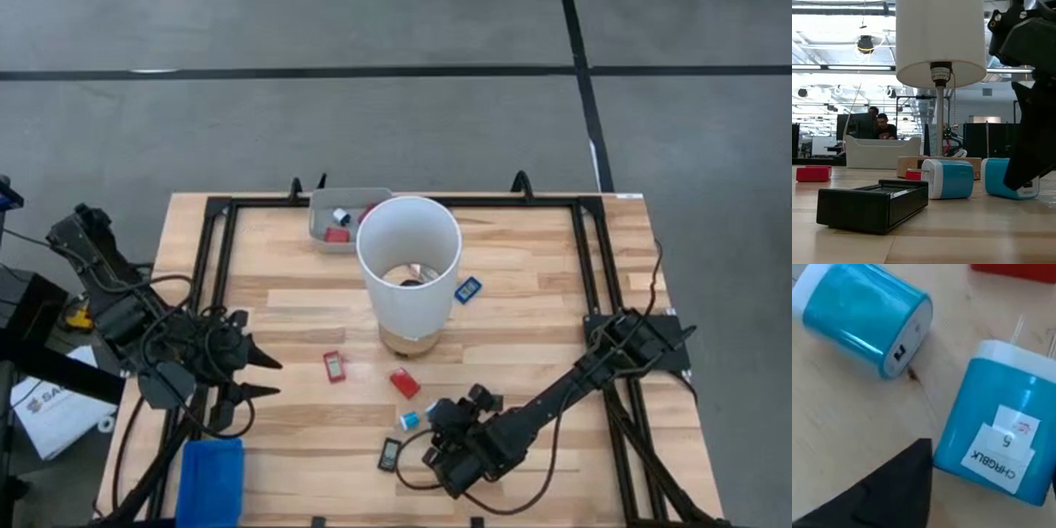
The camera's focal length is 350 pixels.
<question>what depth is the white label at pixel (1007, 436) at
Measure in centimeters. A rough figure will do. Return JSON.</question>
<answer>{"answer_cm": 8}</answer>
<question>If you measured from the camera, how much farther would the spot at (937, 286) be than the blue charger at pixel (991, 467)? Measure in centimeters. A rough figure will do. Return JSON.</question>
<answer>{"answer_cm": 5}</answer>
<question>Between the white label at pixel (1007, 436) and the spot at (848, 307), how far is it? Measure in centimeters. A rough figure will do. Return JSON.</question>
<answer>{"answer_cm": 5}</answer>
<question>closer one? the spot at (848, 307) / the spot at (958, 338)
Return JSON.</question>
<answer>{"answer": "spot at (848, 307)"}</answer>
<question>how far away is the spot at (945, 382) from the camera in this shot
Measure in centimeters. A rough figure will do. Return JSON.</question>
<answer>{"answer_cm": 12}</answer>
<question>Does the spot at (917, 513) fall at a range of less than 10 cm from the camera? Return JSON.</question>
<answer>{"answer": true}</answer>
